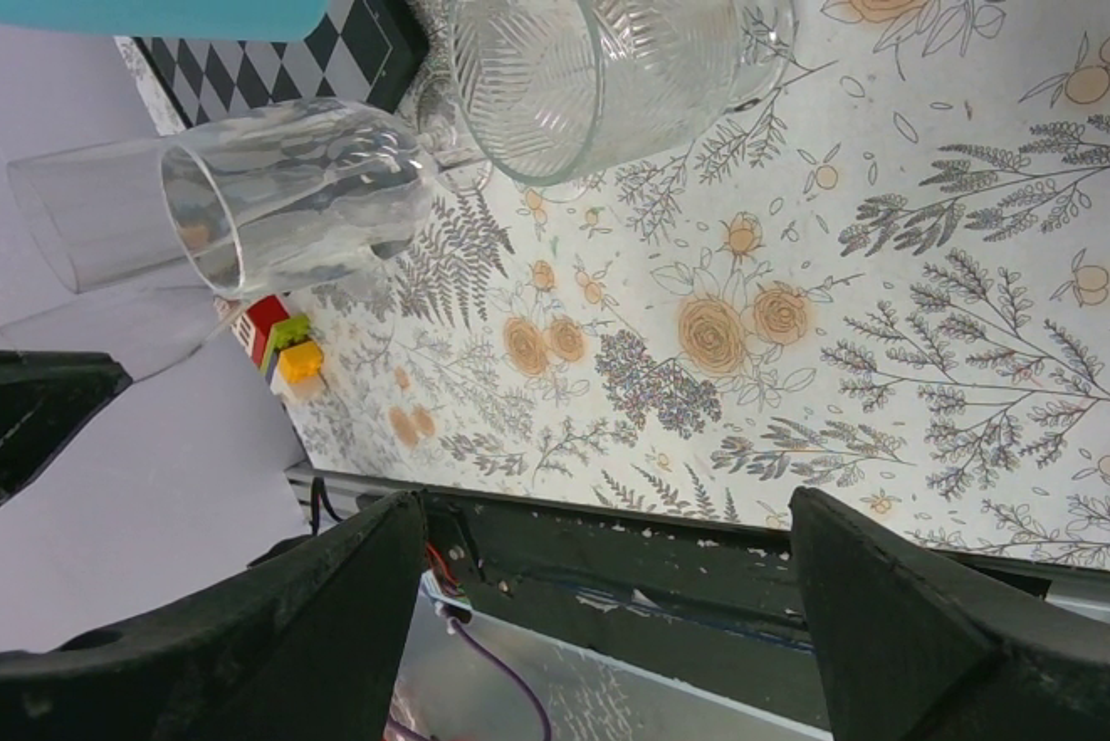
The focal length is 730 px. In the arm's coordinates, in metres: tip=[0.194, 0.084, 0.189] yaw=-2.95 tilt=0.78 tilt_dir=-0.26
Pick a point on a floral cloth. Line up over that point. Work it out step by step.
Floral cloth: at (936, 301)
Where the gripper would land: (944, 257)
Error right in the image ≈ 0.001 m
Error up in the image ≈ -0.017 m
Image right, in the arm's axes = (cos(yaw), sin(yaw)) = (cos(-2.95), sin(-2.95)) = (-0.982, -0.190)
Image up, in the arm's axes = (-sin(yaw), cos(yaw)) = (0.190, -0.982)
Move = error right × image right + error up × image up = 0.001 × (-0.982, -0.190) + (-0.017) × (0.190, -0.982) = (-0.004, 0.017) m
New position = tip + move = (0.194, 0.084) + (-0.004, 0.017) = (0.190, 0.101) m
Length of the move = √((-0.004)² + 0.017²) = 0.017 m
Lined up before moving (within 0.02 m)? 0.017 < 0.02, so yes
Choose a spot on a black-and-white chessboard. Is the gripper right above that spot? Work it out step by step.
Black-and-white chessboard: at (358, 57)
Where the gripper would land: (944, 257)
Error right in the image ≈ -0.337 m
Error up in the image ≈ 0.048 m
Image right, in the arm's axes = (cos(yaw), sin(yaw)) = (cos(-2.95), sin(-2.95)) = (-0.982, -0.190)
Image up, in the arm's axes = (-sin(yaw), cos(yaw)) = (0.190, -0.982)
Move = error right × image right + error up × image up = -0.337 × (-0.982, -0.190) + 0.048 × (0.190, -0.982) = (0.340, 0.017) m
New position = tip + move = (0.194, 0.084) + (0.340, 0.017) = (0.534, 0.101) m
Length of the move = √(0.340² + 0.017²) = 0.340 m
Lined up (within 0.02 m)? 0.340 ≥ 0.02, so no
